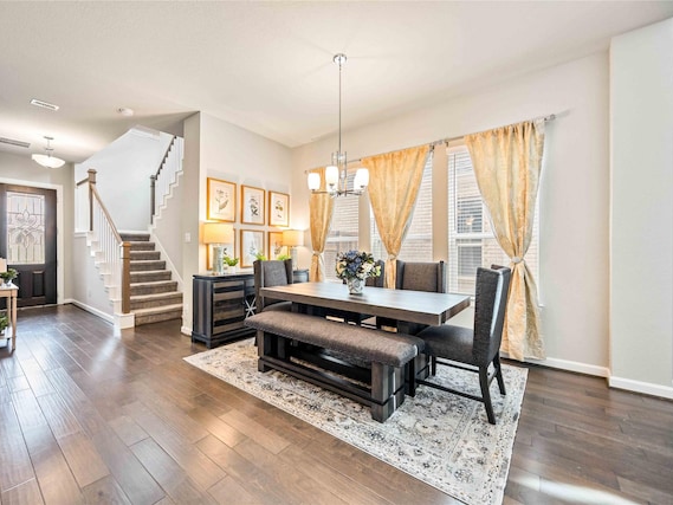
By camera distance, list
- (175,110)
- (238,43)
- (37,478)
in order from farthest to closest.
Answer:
(175,110) > (238,43) > (37,478)

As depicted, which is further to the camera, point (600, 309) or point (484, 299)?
point (600, 309)

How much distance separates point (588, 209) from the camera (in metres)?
2.98

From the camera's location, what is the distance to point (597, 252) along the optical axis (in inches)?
116

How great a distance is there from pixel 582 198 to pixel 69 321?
6980 mm

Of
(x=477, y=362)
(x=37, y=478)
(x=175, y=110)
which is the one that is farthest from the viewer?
(x=175, y=110)

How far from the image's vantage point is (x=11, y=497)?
1.34m

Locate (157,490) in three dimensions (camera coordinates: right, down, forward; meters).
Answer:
(-0.88, 1.17, 1.43)

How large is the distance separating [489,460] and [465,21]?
308 centimetres

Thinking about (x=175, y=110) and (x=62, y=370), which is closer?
(x=62, y=370)

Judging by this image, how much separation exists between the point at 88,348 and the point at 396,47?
458cm

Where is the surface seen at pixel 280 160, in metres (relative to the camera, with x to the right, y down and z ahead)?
(-0.98, -1.59, 5.14)

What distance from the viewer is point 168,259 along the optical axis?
227 inches

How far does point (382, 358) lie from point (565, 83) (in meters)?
3.24

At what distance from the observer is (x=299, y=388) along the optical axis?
8.23 feet

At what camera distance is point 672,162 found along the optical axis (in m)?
2.57

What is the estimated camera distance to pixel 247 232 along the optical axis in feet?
15.1

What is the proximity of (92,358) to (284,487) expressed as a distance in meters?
2.80

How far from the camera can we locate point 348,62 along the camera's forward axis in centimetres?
290

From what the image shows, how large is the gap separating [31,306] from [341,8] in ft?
24.0

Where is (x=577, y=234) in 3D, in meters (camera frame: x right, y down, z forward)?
(2.30, -0.17, 3.03)

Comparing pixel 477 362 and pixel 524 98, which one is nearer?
pixel 477 362

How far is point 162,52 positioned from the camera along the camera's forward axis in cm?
266
